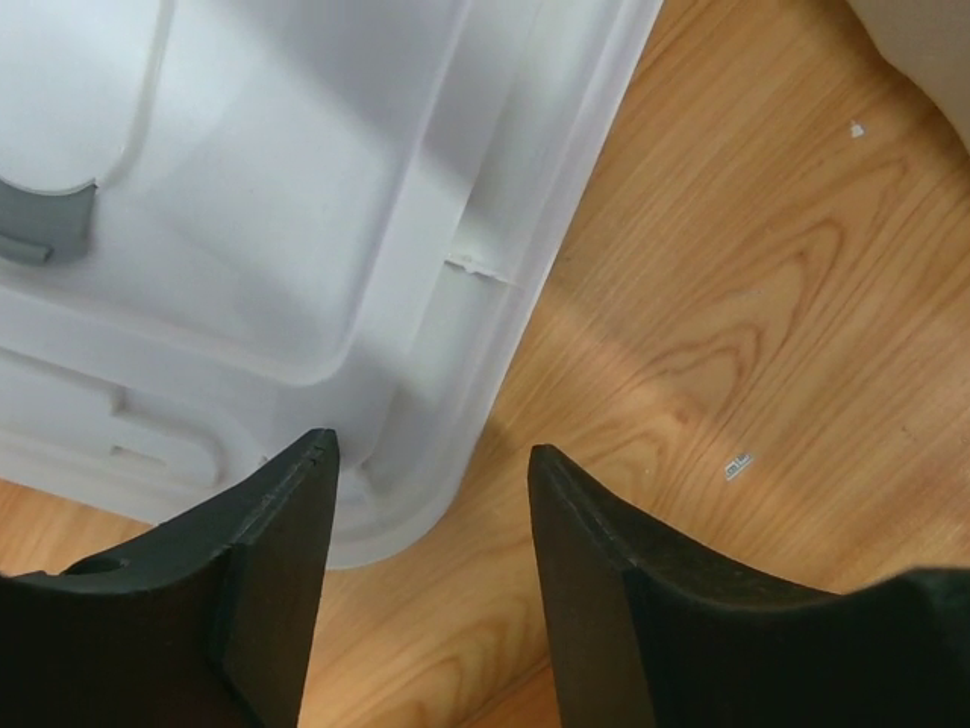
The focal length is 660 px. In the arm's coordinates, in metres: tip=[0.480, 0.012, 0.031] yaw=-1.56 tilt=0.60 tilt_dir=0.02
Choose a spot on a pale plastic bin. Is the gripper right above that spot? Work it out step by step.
Pale plastic bin: pixel (335, 150)
Where the gripper would land: (432, 433)
Error right in the picture ≈ -0.021 m
Error up in the picture ≈ 0.065 m
Picture right, in the arm's axes = (cos(yaw), sin(yaw)) = (cos(-1.56), sin(-1.56)) = (0.011, -1.000)
Picture up, in the arm's axes = (-sin(yaw), cos(yaw)) = (1.000, 0.011)
Move = error right × picture right + error up × picture up = -0.021 × (0.011, -1.000) + 0.065 × (1.000, 0.011) = (0.065, 0.022) m
New position = tip + move = (0.480, 0.012) + (0.065, 0.022) = (0.545, 0.034) m
Length of the move = √(0.065² + 0.022²) = 0.069 m
Lined up (within 0.02 m)? 0.069 ≥ 0.02, so no
